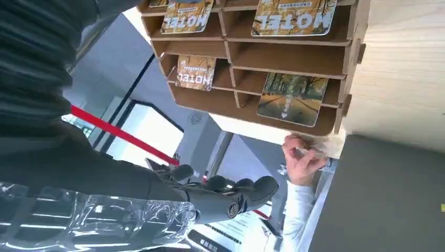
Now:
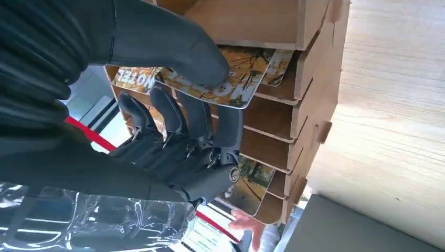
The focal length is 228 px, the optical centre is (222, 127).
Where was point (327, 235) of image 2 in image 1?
[370, 169]
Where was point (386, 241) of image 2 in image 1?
[433, 164]
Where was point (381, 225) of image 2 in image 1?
[425, 151]
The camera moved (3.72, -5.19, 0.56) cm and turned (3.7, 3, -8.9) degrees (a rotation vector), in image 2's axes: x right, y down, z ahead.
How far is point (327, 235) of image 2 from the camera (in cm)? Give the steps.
In image 1: (370, 169)
Lens distortion: small
Corrected for the turn = (370, 169) rotated by (-3.7, -3, 8.9) degrees = (347, 204)
Disparity in y = 204 − 235 = -31 px
Pixels from centre = 204 − 127 = 77 px
Depth = (focal length × move down − pixels from centre × move ahead) / disparity = (228 × (-5.19) − 77 × 0.56) / (-31) = (-1183.32 − 43.12) / (-31) = -1226.44 / (-31) = 39.6 cm
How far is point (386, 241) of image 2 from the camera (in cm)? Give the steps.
In image 1: (433, 164)
Lens distortion: small
Corrected for the turn = (433, 164) rotated by (-3.7, -3, 8.9) degrees = (406, 208)
Disparity in y = 208 − 241 = -33 px
Pixels from centre = 208 − 127 = 81 px
Depth = (focal length × move down − pixels from centre × move ahead) / disparity = (228 × (-5.19) − 81 × 0.56) / (-33) = (-1183.32 − 45.36) / (-33) = -1228.68 / (-33) = 37.2 cm
